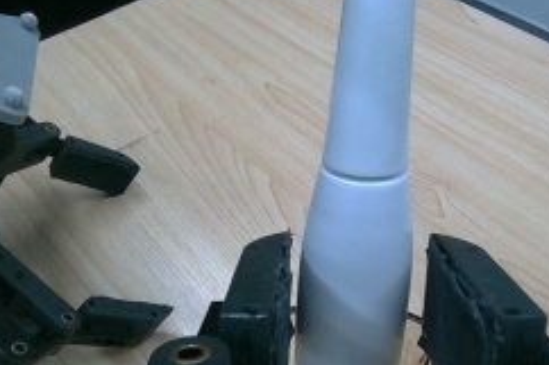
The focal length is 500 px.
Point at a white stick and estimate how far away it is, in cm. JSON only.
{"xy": [355, 259], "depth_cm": 8.6}
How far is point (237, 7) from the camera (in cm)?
39.5
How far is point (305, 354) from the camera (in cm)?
9.8
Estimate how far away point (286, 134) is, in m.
0.308
